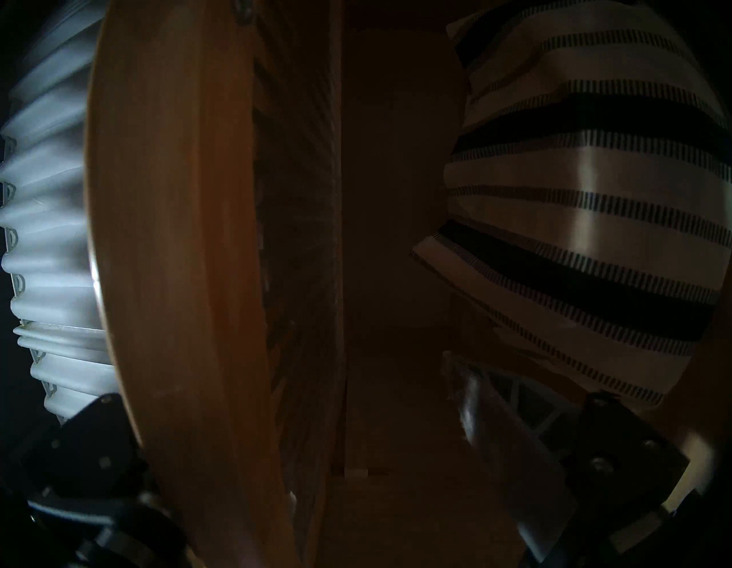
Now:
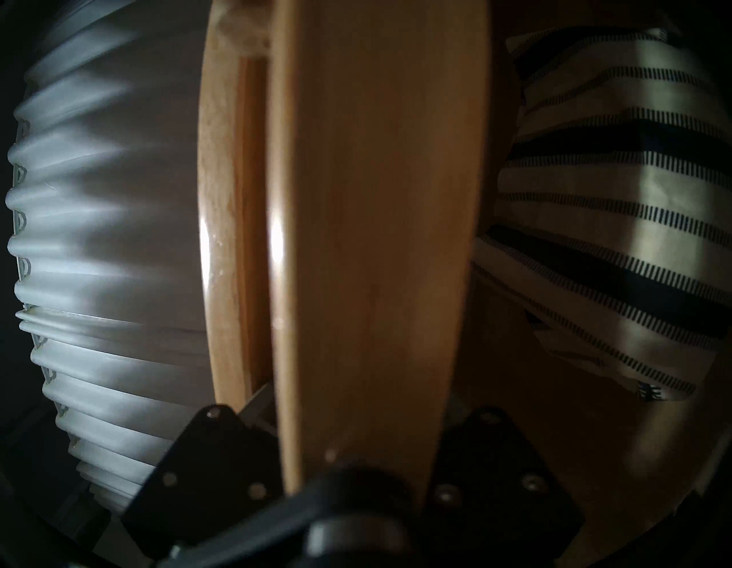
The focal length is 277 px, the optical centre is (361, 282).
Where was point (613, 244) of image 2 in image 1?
[552, 238]
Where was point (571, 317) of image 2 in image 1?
[514, 317]
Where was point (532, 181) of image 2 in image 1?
[475, 174]
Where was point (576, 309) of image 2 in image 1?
[517, 309]
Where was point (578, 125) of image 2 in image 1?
[517, 109]
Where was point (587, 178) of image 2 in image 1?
[526, 167]
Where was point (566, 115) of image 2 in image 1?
[505, 100]
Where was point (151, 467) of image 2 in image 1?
hidden
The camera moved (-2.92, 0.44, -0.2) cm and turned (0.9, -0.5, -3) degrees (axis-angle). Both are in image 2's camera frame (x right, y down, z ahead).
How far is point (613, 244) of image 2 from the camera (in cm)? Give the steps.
Same point in image 1: (552, 238)
Lens distortion: too large to triangulate
Depth ≈ 9.4 cm
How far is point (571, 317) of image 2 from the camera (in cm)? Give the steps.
Same point in image 1: (514, 317)
Lens distortion: too large to triangulate
Depth ≈ 11.4 cm
